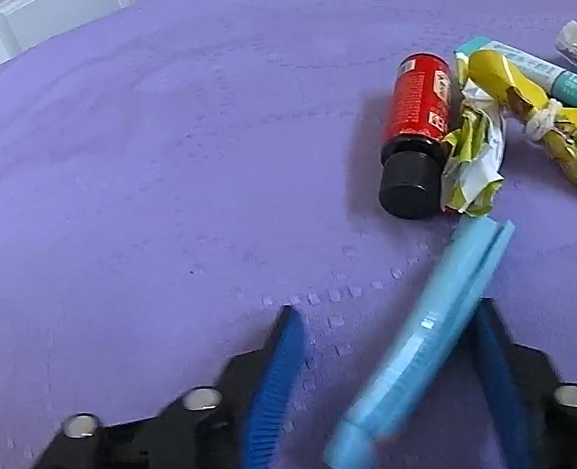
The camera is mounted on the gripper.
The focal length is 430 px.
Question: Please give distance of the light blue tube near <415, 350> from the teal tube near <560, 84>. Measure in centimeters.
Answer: Roughly 13.8 cm

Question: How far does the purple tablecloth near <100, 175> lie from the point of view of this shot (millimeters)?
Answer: Roughly 188 mm

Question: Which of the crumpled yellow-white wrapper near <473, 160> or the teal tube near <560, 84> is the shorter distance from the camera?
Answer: The crumpled yellow-white wrapper

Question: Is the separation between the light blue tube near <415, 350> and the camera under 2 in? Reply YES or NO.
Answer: NO

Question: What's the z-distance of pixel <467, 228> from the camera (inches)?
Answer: Roughly 4.6 in

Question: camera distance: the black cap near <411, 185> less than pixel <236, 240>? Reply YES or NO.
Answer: YES

